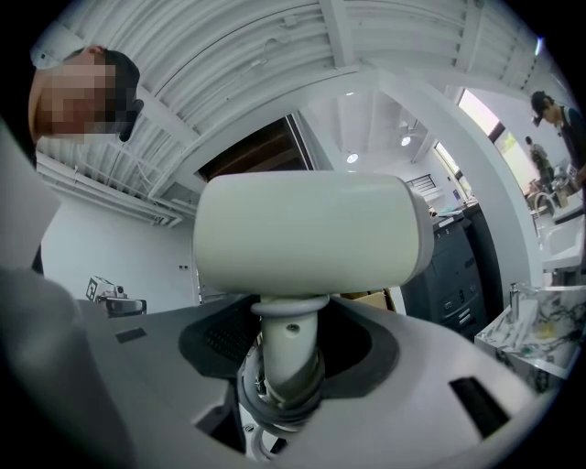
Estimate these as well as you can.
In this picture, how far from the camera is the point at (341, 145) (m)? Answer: 4.95
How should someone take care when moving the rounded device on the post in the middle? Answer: Support both its body and its post, and move it slowly so that nothing attached to it gets strained.
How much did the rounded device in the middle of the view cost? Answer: The photo doesn't show what it cost, so I can't tell.
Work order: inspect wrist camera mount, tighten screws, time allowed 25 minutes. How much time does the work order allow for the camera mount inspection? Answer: The work order allows 25 minutes.
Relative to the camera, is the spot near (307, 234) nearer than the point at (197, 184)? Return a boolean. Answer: True
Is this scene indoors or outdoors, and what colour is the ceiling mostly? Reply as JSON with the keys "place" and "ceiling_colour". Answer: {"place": "indoors", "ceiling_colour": "white"}
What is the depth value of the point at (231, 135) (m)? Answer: 1.16
